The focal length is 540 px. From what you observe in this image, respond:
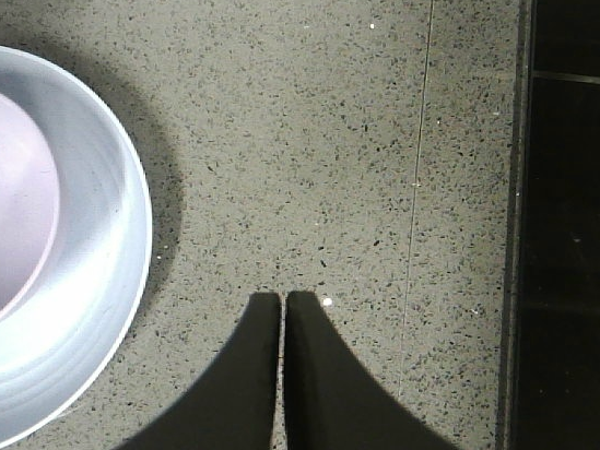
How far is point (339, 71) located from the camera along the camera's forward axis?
32.9cm

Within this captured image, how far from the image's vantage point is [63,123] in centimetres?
31.1

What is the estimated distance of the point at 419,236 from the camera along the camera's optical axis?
31.4cm

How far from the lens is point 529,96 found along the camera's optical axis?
0.324m

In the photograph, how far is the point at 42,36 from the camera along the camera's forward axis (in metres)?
0.334

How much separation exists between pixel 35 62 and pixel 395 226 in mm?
225

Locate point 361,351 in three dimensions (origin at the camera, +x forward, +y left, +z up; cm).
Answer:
(30.6, -3.4, -7.0)

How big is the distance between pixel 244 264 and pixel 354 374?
0.232 meters

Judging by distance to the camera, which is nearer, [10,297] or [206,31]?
[10,297]

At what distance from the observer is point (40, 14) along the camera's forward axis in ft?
1.102

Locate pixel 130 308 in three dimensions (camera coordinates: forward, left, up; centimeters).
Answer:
(28.1, 8.8, -4.3)

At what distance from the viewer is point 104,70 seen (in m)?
0.330

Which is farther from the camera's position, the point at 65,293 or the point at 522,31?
the point at 522,31

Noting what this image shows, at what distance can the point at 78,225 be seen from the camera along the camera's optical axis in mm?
310

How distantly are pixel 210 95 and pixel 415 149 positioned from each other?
0.423ft

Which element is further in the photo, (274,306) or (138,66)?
(138,66)

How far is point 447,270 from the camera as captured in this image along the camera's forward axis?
1.021 feet

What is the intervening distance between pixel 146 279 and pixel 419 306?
15.0cm

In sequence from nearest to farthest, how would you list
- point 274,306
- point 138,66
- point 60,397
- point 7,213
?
point 274,306 < point 60,397 < point 7,213 < point 138,66

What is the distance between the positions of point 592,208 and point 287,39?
204mm

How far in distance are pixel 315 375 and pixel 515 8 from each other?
0.323 metres

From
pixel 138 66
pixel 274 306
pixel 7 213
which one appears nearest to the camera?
pixel 274 306

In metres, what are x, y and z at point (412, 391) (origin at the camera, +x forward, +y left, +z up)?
(0.302, -0.061, -0.091)
